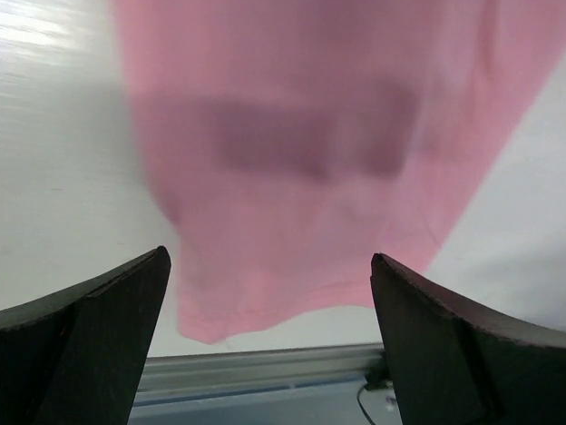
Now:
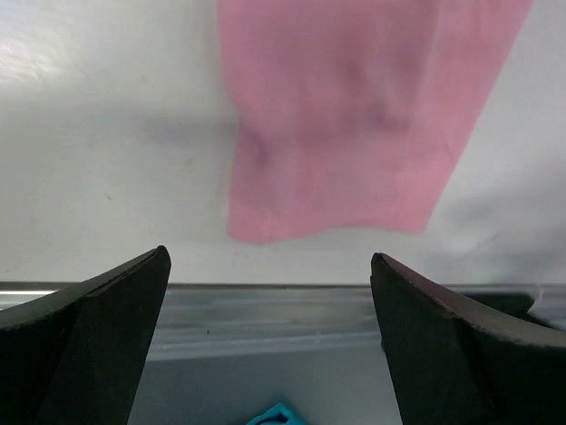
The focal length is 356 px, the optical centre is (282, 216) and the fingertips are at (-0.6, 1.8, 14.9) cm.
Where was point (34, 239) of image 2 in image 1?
out of view
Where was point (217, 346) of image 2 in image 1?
[182, 404]
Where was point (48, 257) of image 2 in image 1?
out of view
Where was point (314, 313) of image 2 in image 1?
[285, 371]
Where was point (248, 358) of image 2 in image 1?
[217, 410]
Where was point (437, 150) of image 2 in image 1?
[418, 235]
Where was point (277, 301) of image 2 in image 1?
[244, 364]
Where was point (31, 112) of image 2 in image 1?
out of view
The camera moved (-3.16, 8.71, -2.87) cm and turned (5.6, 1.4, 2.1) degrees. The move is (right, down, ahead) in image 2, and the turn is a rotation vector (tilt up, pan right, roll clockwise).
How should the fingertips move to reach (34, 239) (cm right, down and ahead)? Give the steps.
In image 1: out of view, so can't triangulate
Depth ~ 23.5 cm
Right of the camera ~ -16.6 cm
Down from the camera ~ 1.5 cm
Offset = (right, down, depth) - fingertips = (-16.6, 1.5, 23.5) - (-0.6, 1.8, 14.9) = (-16.0, -0.3, 8.6) cm
Between the fingers? no
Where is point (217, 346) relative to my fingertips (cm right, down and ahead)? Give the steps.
In image 1: (182, 404)
Lens distortion: small
With the camera's turn undone = (182, 404) rotated by (-5.6, -1.4, -2.1) degrees = (174, 457)
Shift in y = 457 - 346 = 111 px
Pixels from centre = 457 - 216 = 241 px
Depth = (focal length * move down - pixels from centre * move ahead) / shift = (356 * 8.71 - 241 * (-2.87)) / 111 = (3100.76 - (-691.67)) / 111 = 3792.43 / 111 = 34.2 cm
Right of the camera = (x - centre x) * depth / focal length = (217 - 282) * 34.2 / 356 = -6.2 cm
Down from the camera = (y - centre y) * depth / focal length = (346 - 216) * 34.2 / 356 = 12.5 cm
Offset = (right, down, depth) - fingertips = (-6.2, 12.5, 34.2) - (-0.6, 1.8, 14.9) = (-5.6, 10.7, 19.3) cm
Between the fingers? no
